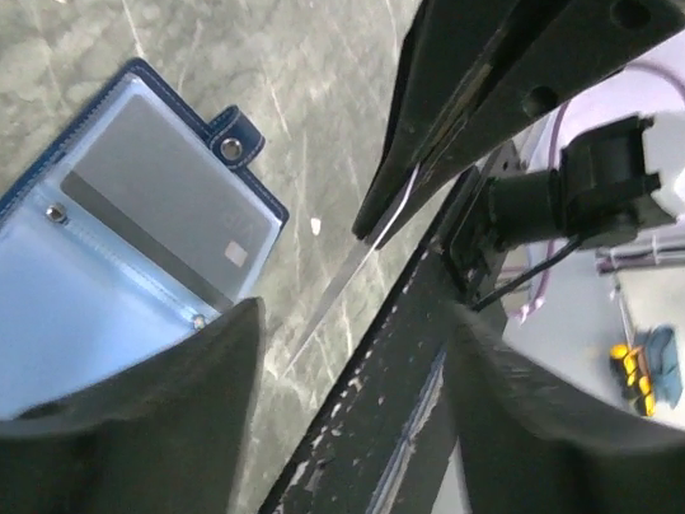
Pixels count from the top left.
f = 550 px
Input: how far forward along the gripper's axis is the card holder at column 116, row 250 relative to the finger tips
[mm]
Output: ~46mm.
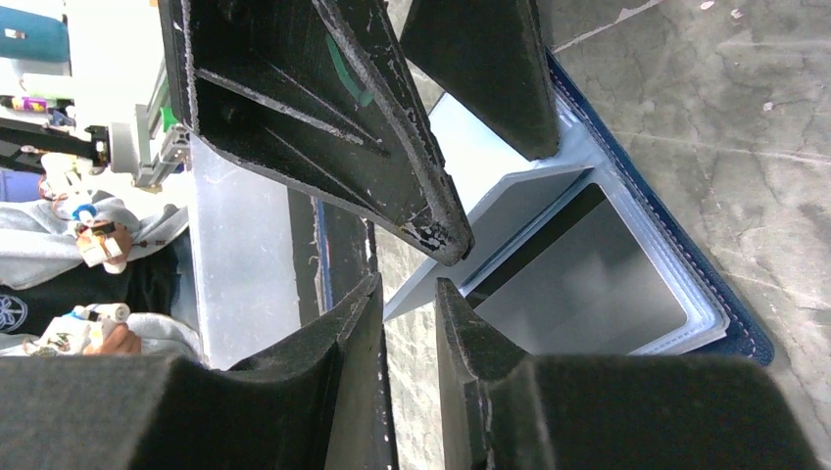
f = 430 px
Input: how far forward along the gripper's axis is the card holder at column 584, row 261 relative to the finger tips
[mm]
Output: ~11mm.
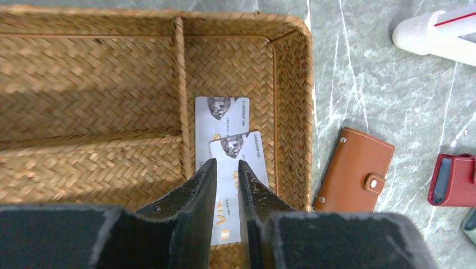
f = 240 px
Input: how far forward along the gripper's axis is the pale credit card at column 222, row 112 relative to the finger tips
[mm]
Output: ~85mm.
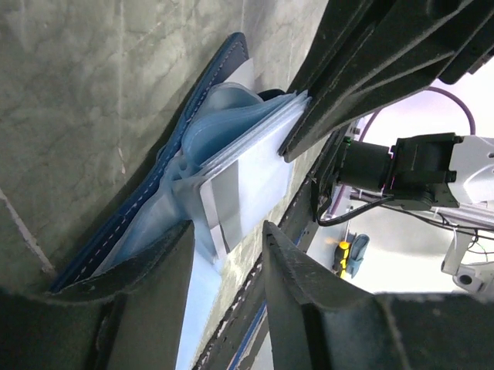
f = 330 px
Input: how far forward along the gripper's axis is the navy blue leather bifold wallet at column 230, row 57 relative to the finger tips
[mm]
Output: ~60mm.
